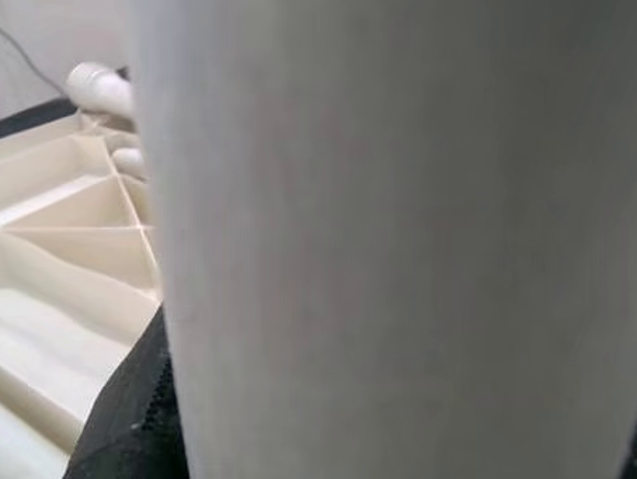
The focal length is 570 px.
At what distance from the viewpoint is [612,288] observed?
0.180 feet

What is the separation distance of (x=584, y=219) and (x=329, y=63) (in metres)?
0.026

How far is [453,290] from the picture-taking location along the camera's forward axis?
53mm

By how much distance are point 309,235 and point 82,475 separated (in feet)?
0.117

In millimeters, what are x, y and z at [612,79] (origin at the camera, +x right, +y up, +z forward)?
(24, 13, 45)

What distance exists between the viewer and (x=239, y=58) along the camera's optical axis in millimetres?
47

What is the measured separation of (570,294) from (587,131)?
0.051 feet

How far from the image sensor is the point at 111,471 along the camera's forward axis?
0.060 metres

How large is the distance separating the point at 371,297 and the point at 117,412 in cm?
3.3

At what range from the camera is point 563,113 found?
46 mm

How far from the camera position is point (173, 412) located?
0.213 ft

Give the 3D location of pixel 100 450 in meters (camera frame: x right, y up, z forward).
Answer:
(-0.024, -0.023, 0.062)

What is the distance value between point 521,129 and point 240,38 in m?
0.025

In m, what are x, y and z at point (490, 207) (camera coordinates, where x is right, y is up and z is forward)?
(0.015, 0.003, 0.050)

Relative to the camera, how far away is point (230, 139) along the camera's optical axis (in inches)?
1.99

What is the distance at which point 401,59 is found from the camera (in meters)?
0.045

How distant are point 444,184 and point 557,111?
1.1cm

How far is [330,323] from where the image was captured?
2.18 inches
